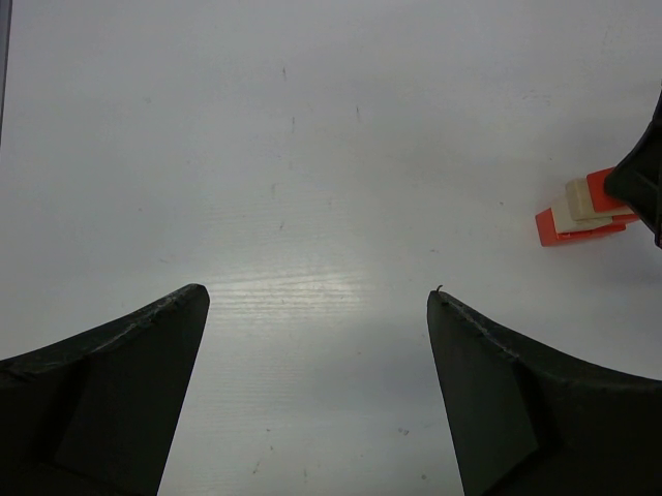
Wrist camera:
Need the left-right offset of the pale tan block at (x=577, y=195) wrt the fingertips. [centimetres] right by 19 cm
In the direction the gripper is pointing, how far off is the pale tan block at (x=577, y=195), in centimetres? roughly 14 cm
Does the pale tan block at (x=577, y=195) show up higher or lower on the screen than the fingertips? higher
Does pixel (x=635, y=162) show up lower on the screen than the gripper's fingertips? no
